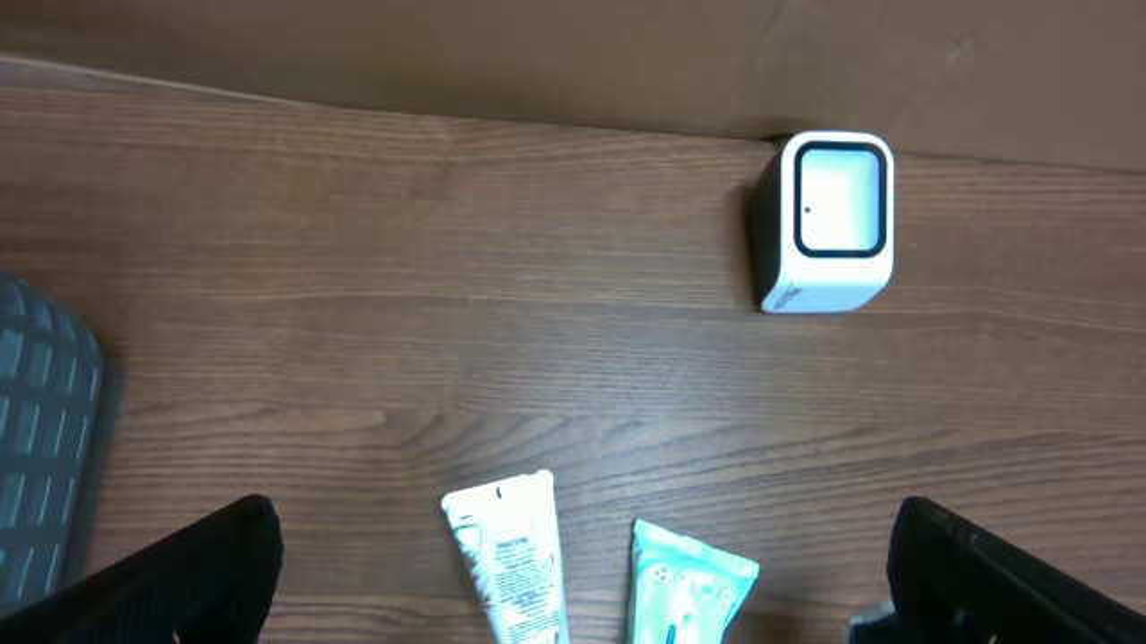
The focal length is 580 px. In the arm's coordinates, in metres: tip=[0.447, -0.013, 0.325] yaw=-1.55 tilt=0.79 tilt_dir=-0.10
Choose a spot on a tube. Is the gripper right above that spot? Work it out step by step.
Tube: pixel (498, 512)
Spot straight below the gripper: (512, 522)
Offset right in the picture ≈ -0.010 m
Offset up in the picture ≈ 0.006 m
Picture right, in the arm's axes = (cos(yaw), sin(yaw)) = (cos(-1.55), sin(-1.55)) = (0.021, -1.000)
Picture up, in the arm's axes = (-sin(yaw), cos(yaw)) = (1.000, 0.021)
Move = offset right × picture right + offset up × picture up = -0.010 × (0.021, -1.000) + 0.006 × (1.000, 0.021) = (0.006, 0.010) m
New position = tip + move = (0.447, -0.013) + (0.006, 0.010) = (0.453, -0.003) m
Length of the move = √(0.006² + 0.010²) = 0.012 m
Lined up (within 0.02 m)? 0.012 < 0.02, so yes
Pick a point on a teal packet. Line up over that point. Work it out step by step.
Teal packet: pixel (693, 580)
Spot straight below the gripper: (512, 522)
Offset right in the picture ≈ 0.122 m
Offset up in the picture ≈ -0.037 m
Picture right, in the arm's axes = (cos(yaw), sin(yaw)) = (cos(-1.55), sin(-1.55)) = (0.021, -1.000)
Picture up, in the arm's axes = (-sin(yaw), cos(yaw)) = (1.000, 0.021)
Move = offset right × picture right + offset up × picture up = 0.122 × (0.021, -1.000) + (-0.037) × (1.000, 0.021) = (-0.034, -0.123) m
New position = tip + move = (0.447, -0.013) + (-0.034, -0.123) = (0.413, -0.136) m
Length of the move = √((-0.034)² + (-0.123)²) = 0.128 m
Lined up to begin with (within 0.02 m)? 0.128 ≥ 0.02, so no
